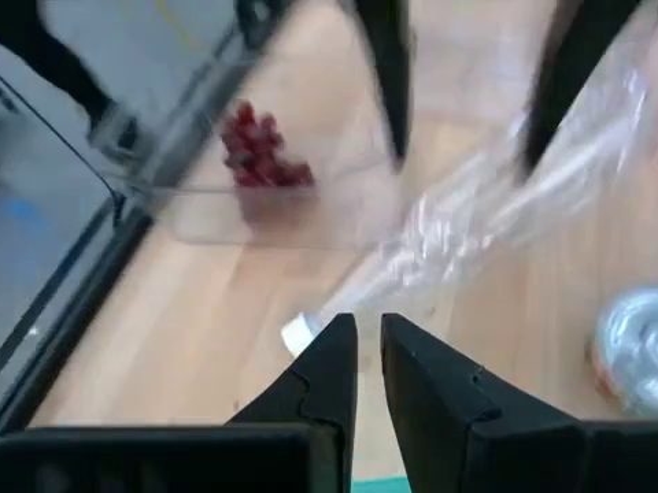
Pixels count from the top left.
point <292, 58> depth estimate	22 inches.
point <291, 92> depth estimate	20 inches.
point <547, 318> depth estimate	12 inches.
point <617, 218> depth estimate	13 inches.
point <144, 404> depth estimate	13 inches.
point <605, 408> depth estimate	11 inches.
